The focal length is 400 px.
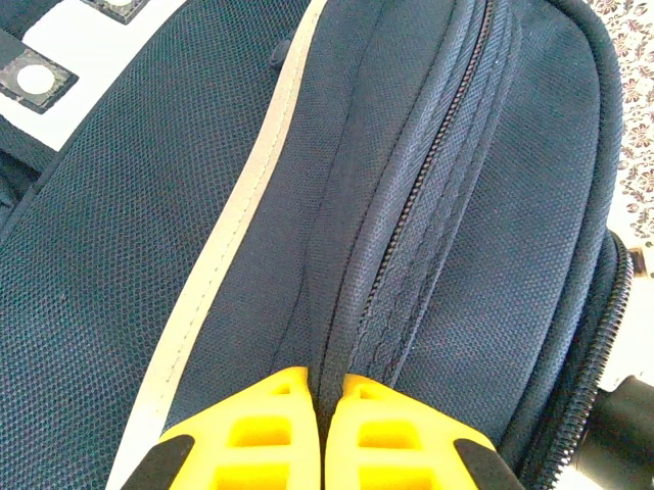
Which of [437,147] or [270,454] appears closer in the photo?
[270,454]

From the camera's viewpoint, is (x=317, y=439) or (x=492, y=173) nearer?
(x=317, y=439)

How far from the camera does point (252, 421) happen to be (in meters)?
0.071

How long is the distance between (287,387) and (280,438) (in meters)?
0.014

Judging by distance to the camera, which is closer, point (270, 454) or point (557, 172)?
point (270, 454)

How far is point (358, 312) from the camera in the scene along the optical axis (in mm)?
84

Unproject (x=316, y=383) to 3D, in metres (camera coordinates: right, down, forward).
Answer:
(-0.001, 0.027, 0.081)

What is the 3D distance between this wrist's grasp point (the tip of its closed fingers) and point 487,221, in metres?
0.060

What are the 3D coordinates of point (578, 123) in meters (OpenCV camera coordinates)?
(0.069, -0.034, 0.107)

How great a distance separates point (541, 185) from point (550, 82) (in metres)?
0.031

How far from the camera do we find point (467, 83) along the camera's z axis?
93mm

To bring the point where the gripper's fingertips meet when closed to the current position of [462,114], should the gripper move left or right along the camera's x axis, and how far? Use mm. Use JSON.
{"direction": "right", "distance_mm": 32}

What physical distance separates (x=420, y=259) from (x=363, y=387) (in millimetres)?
31

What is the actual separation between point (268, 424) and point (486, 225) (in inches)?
2.85

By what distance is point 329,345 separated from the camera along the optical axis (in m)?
0.083

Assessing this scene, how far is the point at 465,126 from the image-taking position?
0.308 feet

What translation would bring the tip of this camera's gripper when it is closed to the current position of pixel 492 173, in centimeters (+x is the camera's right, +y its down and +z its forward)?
(4.5, -5.4, 1.2)

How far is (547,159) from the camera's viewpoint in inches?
4.17

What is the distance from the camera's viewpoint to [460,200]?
9.5 centimetres

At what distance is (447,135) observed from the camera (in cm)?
9.0

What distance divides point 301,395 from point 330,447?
0.060 ft

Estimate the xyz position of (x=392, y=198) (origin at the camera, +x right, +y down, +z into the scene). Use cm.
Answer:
(1.5, -1.1, 8.5)

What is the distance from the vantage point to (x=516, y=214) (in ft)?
0.343
